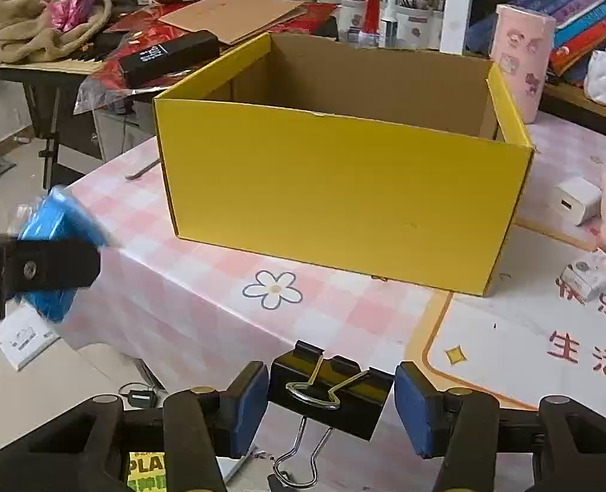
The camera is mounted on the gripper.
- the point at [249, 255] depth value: 33.9 cm.
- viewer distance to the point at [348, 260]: 32.0 cm.
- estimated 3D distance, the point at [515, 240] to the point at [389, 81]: 20.9 cm.
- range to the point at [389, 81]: 43.8 cm.
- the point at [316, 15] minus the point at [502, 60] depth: 21.5 cm.
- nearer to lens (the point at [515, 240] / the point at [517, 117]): The point at [517, 117].
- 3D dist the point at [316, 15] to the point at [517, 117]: 60.8 cm.
